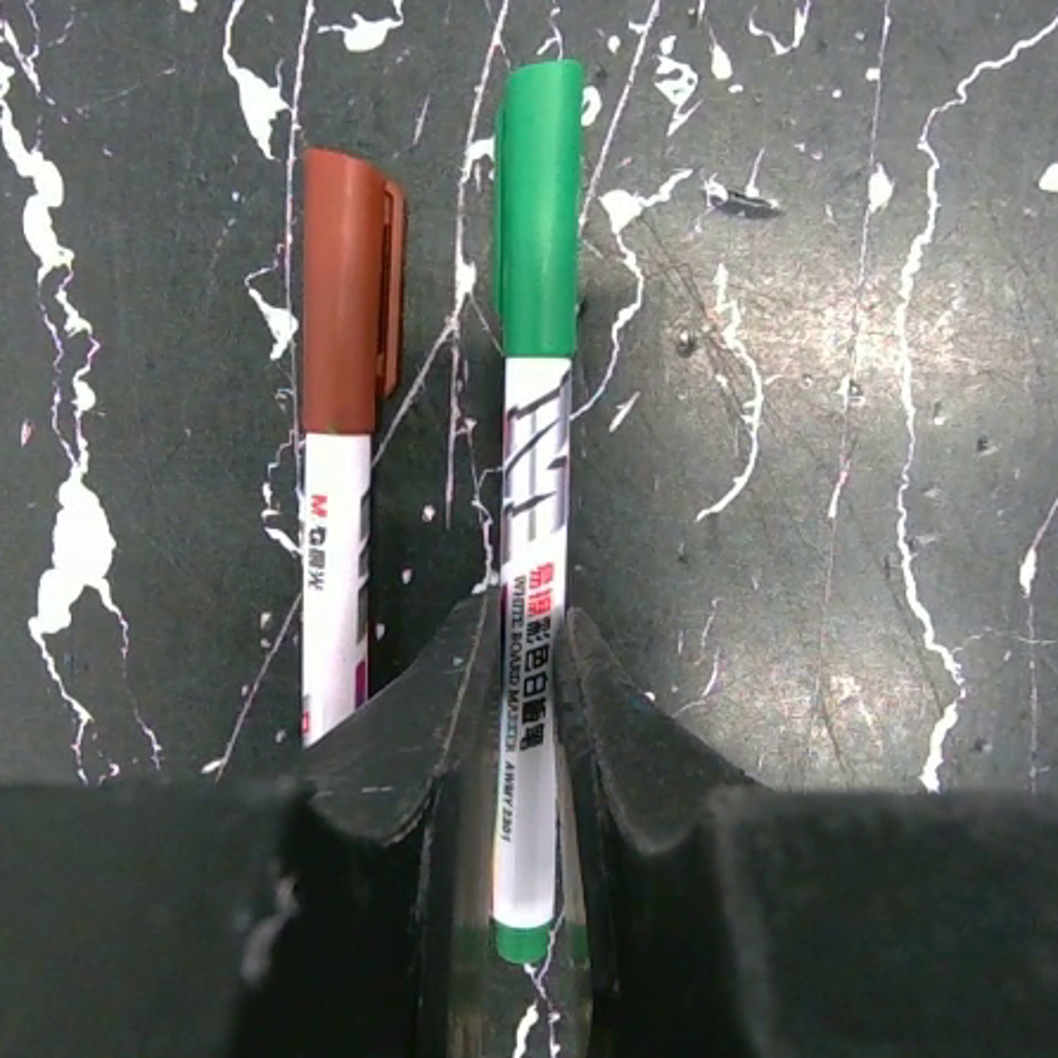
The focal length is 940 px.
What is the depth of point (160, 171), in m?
0.147
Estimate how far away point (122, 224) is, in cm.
14.9
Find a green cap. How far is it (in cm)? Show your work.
Location: (537, 190)
Edge pixels: (532, 357), (540, 65)
Apparent size = √((540 − 532)² + (357 − 65)²) = 292 px
True size ≈ 4.1 cm
Depth = focal length × true size / apparent size = 940 × 4.1 / 292 = 13.2 cm
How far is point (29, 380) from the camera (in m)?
0.153
